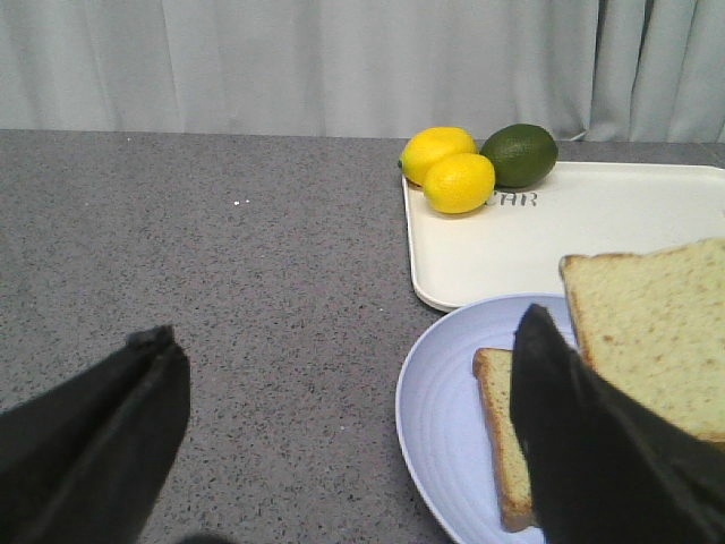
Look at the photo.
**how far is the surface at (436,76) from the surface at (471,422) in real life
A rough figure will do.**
About 48 centimeters.

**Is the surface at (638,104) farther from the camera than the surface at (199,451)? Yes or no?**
Yes.

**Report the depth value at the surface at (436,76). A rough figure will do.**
About 70 centimeters.

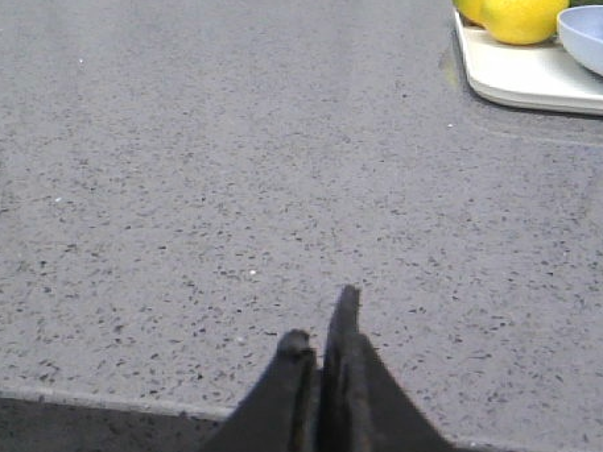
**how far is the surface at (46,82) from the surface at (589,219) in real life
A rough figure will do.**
About 33 centimeters.

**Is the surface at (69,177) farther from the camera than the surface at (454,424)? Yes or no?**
Yes.

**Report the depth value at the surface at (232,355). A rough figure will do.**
About 21 centimeters.

